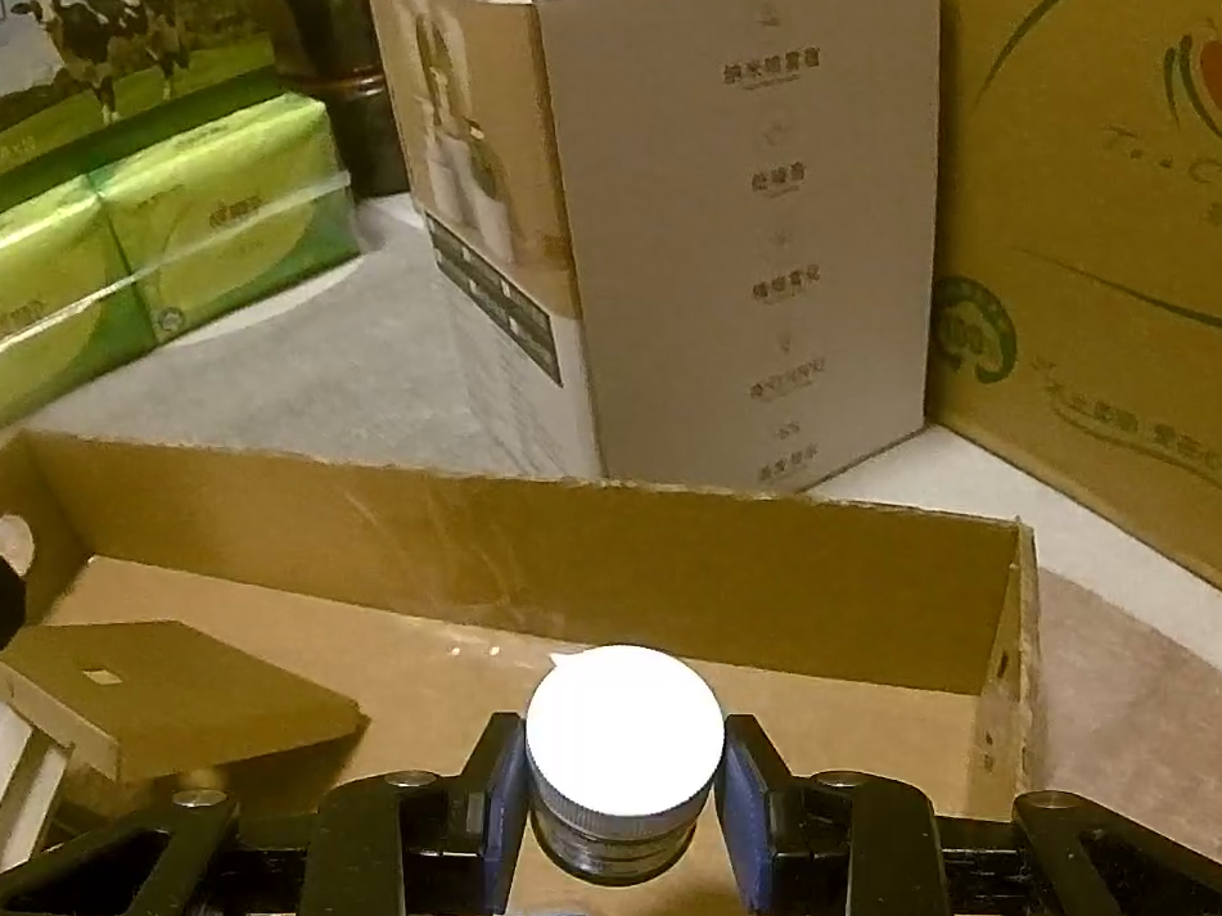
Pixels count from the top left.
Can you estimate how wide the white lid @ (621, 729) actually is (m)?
0.026
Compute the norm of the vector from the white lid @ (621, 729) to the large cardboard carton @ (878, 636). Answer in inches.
5.3
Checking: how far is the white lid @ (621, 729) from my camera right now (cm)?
12.7
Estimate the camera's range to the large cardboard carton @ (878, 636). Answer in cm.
24.5
